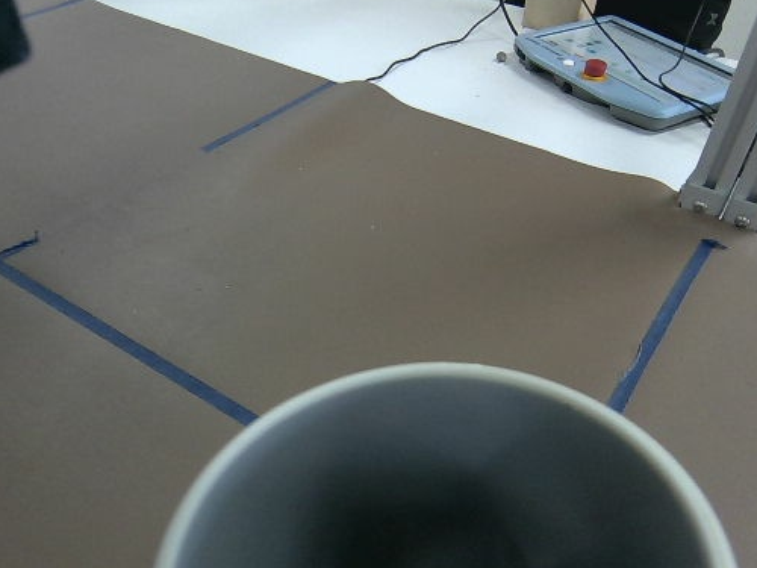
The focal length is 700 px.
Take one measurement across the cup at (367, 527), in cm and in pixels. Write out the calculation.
Physical size ~ 8.8 cm
Edge pixels: (170, 527), (721, 527)
Apparent size = 721 - 170 = 551 px
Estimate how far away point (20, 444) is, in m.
0.37
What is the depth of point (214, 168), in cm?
59.4
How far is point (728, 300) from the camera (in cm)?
48.8
